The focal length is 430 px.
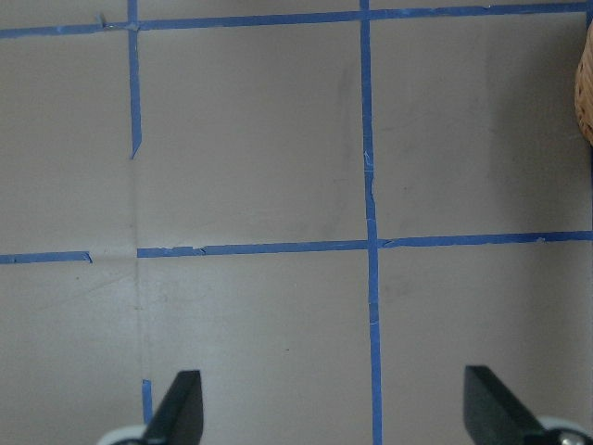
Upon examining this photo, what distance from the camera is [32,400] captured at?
46.5 centimetres

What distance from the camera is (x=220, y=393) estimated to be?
1.516 ft

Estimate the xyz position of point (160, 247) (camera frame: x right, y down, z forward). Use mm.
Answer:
(-146, 26, 457)

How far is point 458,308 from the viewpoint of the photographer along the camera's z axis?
0.456m

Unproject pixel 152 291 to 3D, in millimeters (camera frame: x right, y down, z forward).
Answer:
(-155, 73, 459)

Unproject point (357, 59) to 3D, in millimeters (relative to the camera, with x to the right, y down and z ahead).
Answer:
(61, -169, 448)

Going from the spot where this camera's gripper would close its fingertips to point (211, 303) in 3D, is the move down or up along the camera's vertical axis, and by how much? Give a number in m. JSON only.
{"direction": "down", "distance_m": 0.029}

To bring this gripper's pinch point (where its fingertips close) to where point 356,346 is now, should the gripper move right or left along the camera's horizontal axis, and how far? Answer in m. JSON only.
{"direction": "right", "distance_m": 0.050}

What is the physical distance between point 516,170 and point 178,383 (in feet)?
1.398

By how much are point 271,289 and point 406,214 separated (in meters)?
0.163

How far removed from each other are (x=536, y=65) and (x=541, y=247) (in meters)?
0.190

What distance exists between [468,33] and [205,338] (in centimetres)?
42.3

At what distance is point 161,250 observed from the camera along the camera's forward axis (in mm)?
457

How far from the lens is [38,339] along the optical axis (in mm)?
462

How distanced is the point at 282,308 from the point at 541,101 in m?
0.348

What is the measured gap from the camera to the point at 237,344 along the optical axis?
1.510ft

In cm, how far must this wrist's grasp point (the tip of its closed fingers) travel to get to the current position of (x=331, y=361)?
31.4

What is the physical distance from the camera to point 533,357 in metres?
0.457

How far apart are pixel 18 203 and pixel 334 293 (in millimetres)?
350

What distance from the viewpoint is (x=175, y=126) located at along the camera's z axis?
45.3 cm

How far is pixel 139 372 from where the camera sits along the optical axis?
0.462 m

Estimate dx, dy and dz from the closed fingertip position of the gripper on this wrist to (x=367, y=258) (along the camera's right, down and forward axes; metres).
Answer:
(0.061, -0.020, 0.295)
